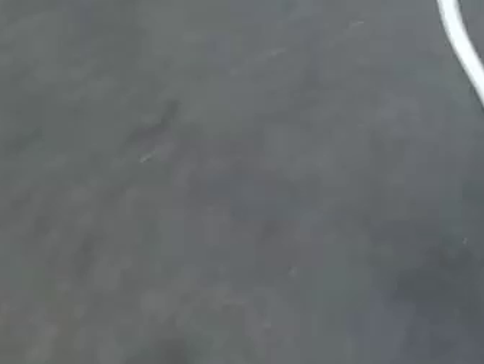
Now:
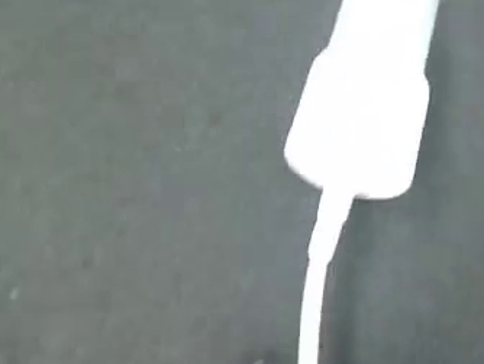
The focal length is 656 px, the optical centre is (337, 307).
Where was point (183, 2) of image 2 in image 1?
out of view
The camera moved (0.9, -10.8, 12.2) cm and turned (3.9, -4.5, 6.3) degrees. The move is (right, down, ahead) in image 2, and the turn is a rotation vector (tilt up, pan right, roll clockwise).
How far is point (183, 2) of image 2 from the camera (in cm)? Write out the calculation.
Same point in image 1: out of view, so can't triangulate
Estimated depth ≈ 13.6 cm
